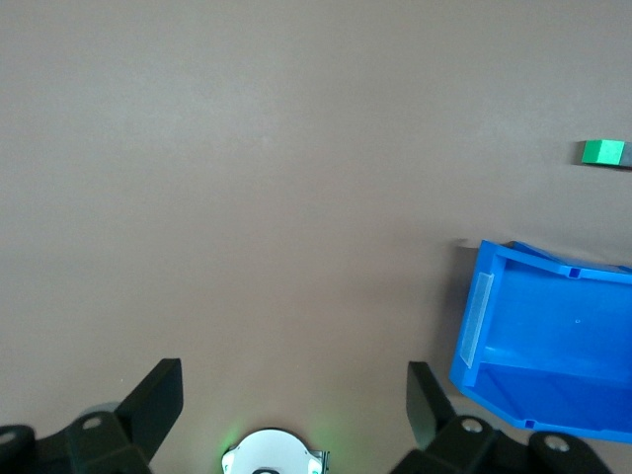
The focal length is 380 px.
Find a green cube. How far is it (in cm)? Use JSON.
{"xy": [602, 152], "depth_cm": 57.2}
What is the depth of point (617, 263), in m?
0.628
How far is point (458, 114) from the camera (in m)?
0.596
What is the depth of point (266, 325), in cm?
67.4
